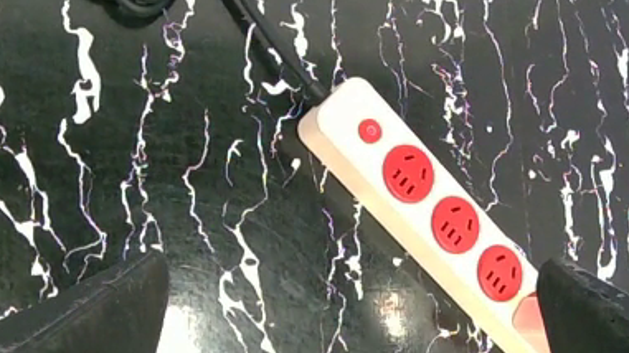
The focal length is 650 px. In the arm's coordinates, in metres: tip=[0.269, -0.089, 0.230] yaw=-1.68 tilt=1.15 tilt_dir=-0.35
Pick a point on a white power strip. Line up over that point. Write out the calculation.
White power strip: at (357, 136)
Going straight down, the gripper lands at: (159, 306)
Offset right in the picture: about 0.100 m
Offset up in the picture: about 0.101 m
Picture right, in the arm's axes = (cos(yaw), sin(yaw)) = (cos(-1.68), sin(-1.68)) = (-0.109, -0.994)
Picture up, in the arm's axes = (-sin(yaw), cos(yaw)) = (0.994, -0.109)
Move = offset right * picture right + offset up * picture up = 0.100 * (-0.109, -0.994) + 0.101 * (0.994, -0.109) = (0.089, -0.110) m
New position = tip + move = (0.269, -0.089) + (0.089, -0.110) = (0.358, -0.199) m
Length of the move = sqrt(0.089^2 + (-0.110)^2) = 0.141 m
Lined up before moving (within 0.02 m)? 0.141 >= 0.02, so no
